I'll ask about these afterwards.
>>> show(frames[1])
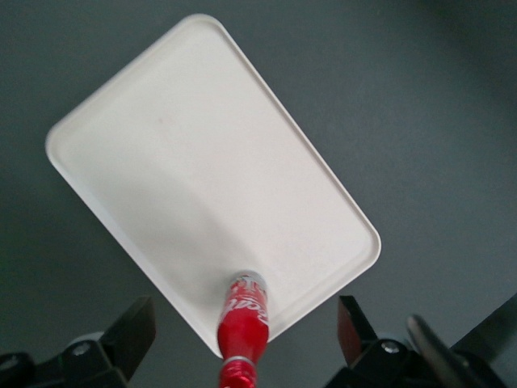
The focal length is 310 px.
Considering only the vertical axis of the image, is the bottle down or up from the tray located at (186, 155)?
Down.

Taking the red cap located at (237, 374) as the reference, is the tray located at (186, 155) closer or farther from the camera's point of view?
Farther.

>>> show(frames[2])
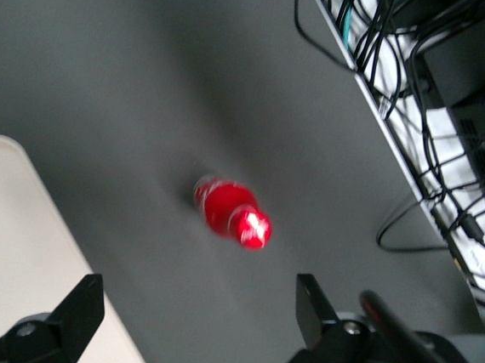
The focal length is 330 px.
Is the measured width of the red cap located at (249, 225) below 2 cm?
No.

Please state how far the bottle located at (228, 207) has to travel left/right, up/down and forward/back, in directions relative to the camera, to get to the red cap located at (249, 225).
Right 1.3 cm, down 0.8 cm and back 3.7 cm.

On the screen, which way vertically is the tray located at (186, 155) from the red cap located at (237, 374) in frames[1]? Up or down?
Up.

